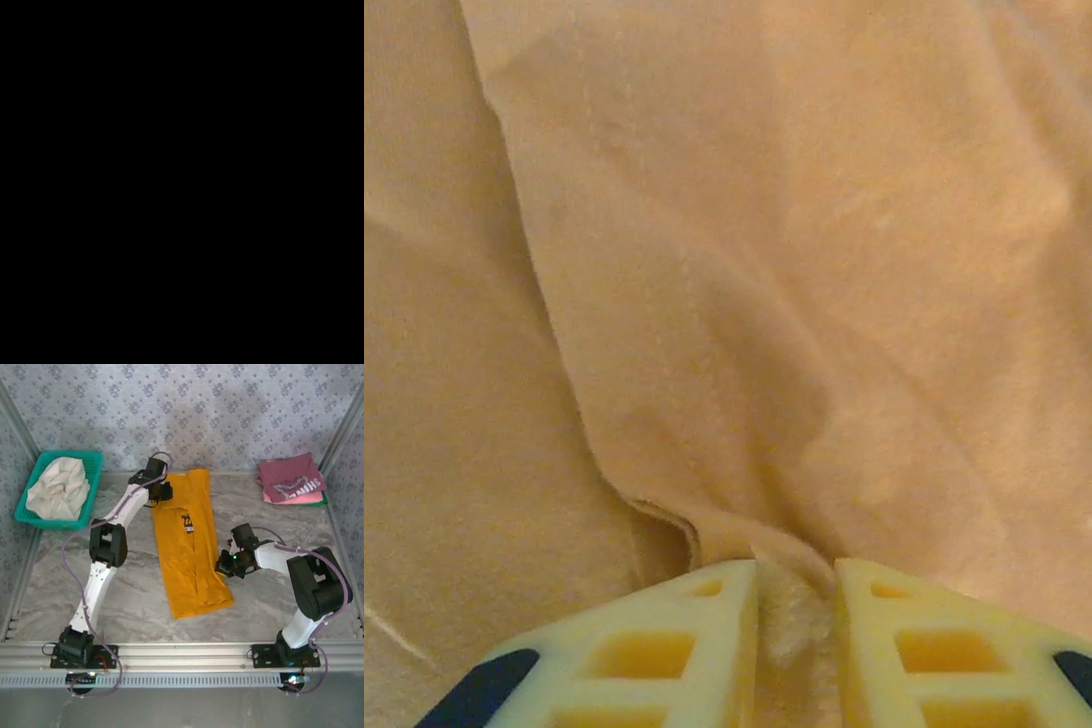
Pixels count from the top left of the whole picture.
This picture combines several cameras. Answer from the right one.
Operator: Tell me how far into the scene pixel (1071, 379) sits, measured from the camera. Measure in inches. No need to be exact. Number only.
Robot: 5
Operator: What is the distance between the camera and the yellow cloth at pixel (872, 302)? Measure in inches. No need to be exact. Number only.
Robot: 4
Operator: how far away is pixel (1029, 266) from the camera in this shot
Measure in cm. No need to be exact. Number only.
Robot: 12
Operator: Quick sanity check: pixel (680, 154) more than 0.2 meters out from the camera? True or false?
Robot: false
